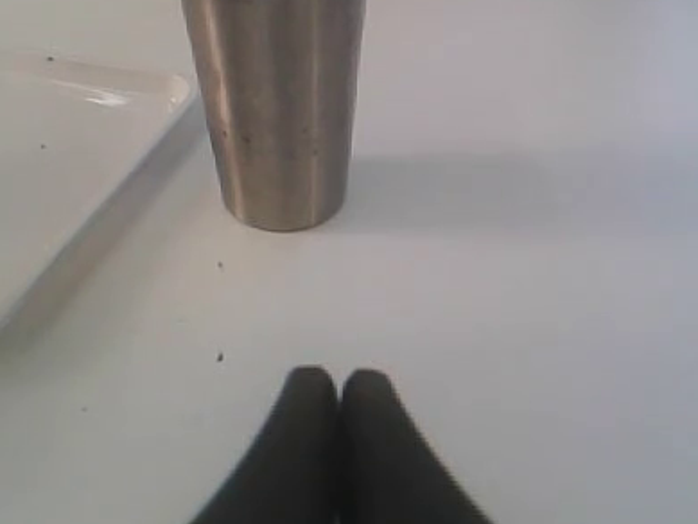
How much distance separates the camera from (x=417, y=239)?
1.347ft

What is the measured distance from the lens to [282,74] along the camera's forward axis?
34.8 centimetres

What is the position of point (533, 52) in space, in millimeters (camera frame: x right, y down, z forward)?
(120, -136, 572)

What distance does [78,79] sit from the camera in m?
0.529

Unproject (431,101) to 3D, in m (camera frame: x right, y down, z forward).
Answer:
(0.049, -0.095, 0.518)

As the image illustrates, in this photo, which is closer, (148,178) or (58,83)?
(148,178)

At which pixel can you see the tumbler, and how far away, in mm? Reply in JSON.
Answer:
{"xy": [275, 74], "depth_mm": 348}

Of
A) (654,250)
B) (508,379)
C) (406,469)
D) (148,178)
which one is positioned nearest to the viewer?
(406,469)

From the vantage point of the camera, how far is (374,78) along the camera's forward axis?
21.39 inches

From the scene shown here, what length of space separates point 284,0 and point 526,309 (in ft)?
0.525

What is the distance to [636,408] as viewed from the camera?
33.1 centimetres

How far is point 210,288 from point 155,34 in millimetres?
277

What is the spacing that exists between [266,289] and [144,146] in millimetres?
123

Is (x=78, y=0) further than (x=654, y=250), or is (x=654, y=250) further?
(x=78, y=0)

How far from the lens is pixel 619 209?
0.431 m

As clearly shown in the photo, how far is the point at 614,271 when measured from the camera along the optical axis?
0.394 meters

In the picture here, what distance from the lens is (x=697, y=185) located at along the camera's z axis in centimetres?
44.9
